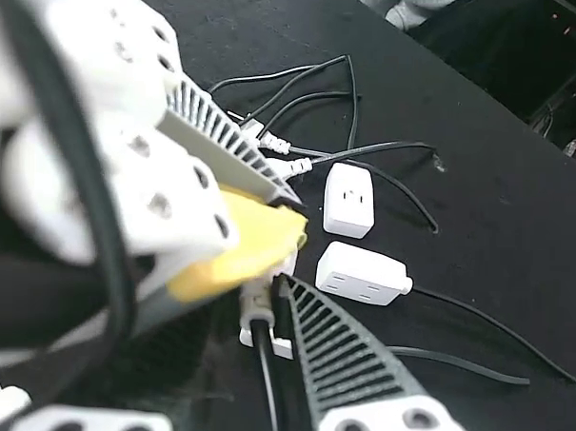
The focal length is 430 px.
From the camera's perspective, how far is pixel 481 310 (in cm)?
28.9

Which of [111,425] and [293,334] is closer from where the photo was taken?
[111,425]

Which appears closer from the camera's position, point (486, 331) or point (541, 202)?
point (486, 331)

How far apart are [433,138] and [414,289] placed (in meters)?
0.141

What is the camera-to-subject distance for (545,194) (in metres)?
0.360

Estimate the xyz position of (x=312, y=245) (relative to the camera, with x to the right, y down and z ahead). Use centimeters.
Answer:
(1.6, 2.0, 27.8)

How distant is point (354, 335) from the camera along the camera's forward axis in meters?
0.095

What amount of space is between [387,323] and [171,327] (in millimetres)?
193

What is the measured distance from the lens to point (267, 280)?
0.129m

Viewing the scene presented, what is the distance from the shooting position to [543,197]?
0.358 meters

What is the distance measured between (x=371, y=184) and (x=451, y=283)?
87 millimetres

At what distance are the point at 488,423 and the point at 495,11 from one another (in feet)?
2.570

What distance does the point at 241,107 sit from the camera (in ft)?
1.044

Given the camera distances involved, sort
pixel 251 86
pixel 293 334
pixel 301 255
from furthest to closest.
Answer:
pixel 251 86, pixel 301 255, pixel 293 334

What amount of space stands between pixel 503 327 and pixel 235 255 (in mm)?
254

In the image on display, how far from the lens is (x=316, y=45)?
1.236 feet

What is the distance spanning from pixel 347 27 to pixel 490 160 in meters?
0.175

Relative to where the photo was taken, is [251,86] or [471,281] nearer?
[471,281]

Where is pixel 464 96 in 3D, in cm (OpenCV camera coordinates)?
(15.9, -10.8, 39.5)

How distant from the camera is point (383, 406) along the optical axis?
0.252 ft

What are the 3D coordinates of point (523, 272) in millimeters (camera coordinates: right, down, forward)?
(169, 41, 314)

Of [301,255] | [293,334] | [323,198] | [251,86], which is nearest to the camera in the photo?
[293,334]

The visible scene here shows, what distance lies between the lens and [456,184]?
1.114 feet
